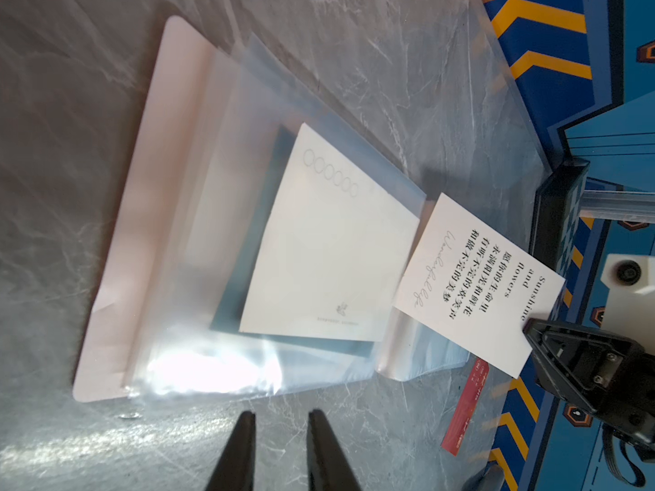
### From the camera's view, can you rule out the white black-printed paper card at column 476, row 289 being to the left of the pale pink plastic-sleeved photo album?
A. no
B. yes
B. yes

### If the white black-printed paper card at column 476, row 289 drifted to the right in the image and the pale pink plastic-sleeved photo album didn't move, would the two get closer horizontally?
A. yes
B. no
B. no

### If someone said the pale pink plastic-sleeved photo album is farther from the camera than the white black-printed paper card at column 476, row 289, would they be right or wrong?
A. wrong
B. right
A. wrong

